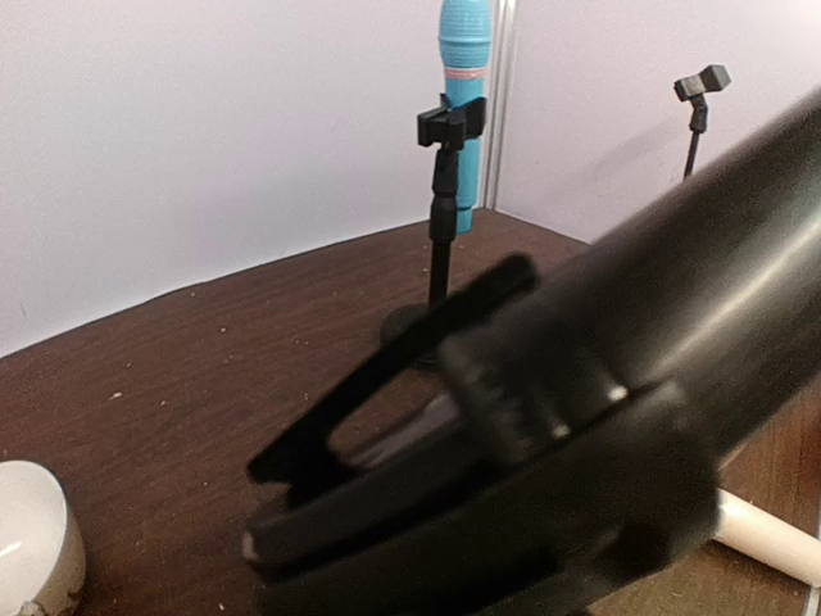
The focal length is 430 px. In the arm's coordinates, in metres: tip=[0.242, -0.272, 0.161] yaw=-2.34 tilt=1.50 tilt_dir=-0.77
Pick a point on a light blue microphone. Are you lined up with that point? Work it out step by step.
Light blue microphone: at (466, 28)
Where the gripper would land if lowered straight down: below the image
Gap right in the image ≈ 0.023 m
Gap up in the image ≈ 0.305 m
Image right, in the arm's axes = (cos(yaw), sin(yaw)) = (cos(-2.34), sin(-2.34)) = (-0.696, -0.718)
Image up, in the arm's axes = (-sin(yaw), cos(yaw)) = (0.718, -0.696)
Move = gap right × image right + gap up × image up = 0.023 × (-0.696, -0.718) + 0.305 × (0.718, -0.696) = (0.203, -0.229) m
Goal = tip + move = (0.242, -0.272) + (0.203, -0.229) = (0.445, -0.501) m
Distance to move = √(0.203² + (-0.229)²) = 0.306 m
Lined up (within 0.02 m)? 0.306 ≥ 0.02, so no
